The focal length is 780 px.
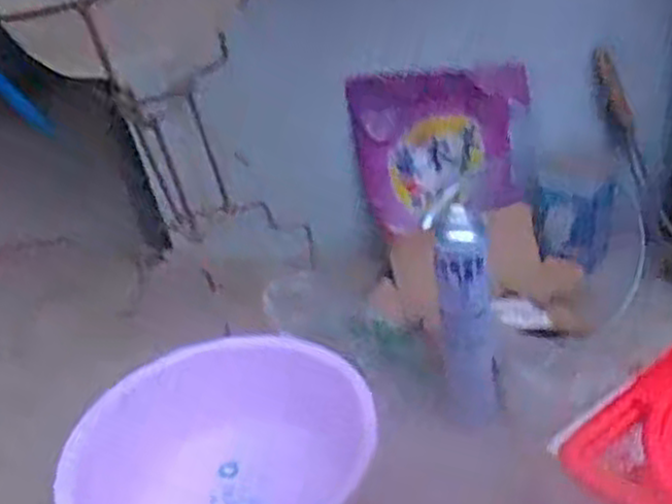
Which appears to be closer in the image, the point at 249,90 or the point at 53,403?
the point at 249,90

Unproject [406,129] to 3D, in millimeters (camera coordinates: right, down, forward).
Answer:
(125, -206, 1374)

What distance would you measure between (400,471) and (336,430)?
110mm

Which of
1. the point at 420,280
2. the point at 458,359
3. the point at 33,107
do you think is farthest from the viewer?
the point at 420,280

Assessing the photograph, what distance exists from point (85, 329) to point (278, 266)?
1.206ft

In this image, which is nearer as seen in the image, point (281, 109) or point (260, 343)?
point (260, 343)

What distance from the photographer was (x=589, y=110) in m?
1.293

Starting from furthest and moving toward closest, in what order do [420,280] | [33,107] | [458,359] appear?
[420,280] > [33,107] > [458,359]

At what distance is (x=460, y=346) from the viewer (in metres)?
1.065

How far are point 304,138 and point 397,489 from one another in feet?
1.979

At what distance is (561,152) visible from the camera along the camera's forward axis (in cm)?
135.8

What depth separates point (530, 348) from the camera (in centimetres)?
106.9

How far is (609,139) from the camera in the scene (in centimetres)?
130.3

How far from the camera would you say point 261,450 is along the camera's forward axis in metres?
1.087

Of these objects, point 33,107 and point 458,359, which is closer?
point 458,359

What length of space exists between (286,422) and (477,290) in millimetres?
332

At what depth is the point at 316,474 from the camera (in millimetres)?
1098

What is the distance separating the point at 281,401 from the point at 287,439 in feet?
0.178

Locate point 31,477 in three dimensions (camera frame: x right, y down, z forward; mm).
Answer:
(-541, 408, 1423)

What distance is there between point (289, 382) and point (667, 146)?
679 millimetres

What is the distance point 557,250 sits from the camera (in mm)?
1350

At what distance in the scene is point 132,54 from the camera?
3.784 feet

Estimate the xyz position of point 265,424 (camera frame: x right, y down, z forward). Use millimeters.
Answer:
(-97, 244, 1094)
